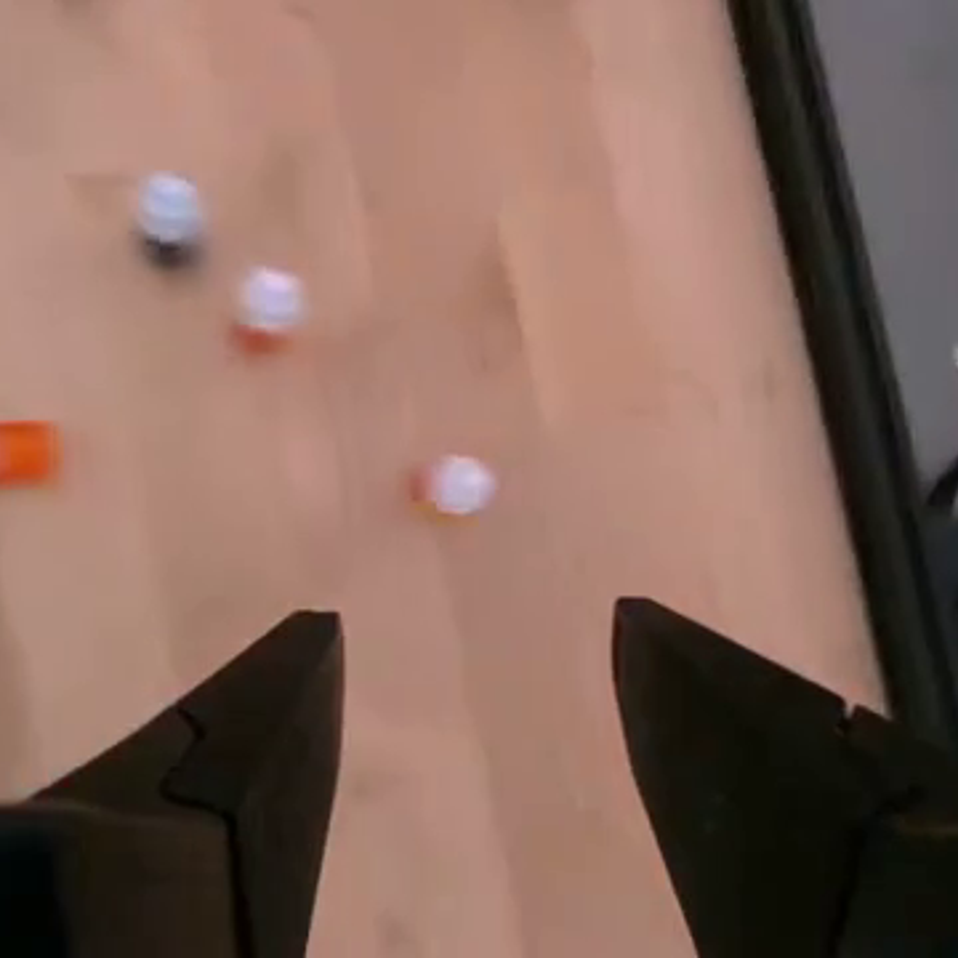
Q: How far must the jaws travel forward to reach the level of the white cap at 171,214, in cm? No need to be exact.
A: 16 cm
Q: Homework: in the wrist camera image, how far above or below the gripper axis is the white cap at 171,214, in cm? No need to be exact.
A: 4 cm up
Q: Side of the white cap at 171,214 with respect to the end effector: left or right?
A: Left
